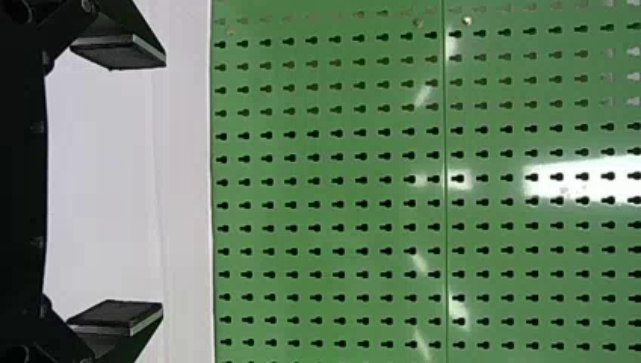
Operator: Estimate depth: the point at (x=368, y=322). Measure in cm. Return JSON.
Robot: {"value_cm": 70.1}
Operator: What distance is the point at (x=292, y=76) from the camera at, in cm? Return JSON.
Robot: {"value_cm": 69.4}
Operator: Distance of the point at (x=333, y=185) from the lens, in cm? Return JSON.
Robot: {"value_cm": 68.9}
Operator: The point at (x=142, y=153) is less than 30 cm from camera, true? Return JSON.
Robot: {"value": false}
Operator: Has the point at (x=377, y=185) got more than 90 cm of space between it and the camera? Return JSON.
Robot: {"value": false}
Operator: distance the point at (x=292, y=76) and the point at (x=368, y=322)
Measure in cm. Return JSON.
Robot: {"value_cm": 55.3}
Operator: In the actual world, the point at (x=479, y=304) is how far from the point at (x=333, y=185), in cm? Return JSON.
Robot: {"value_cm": 39.4}
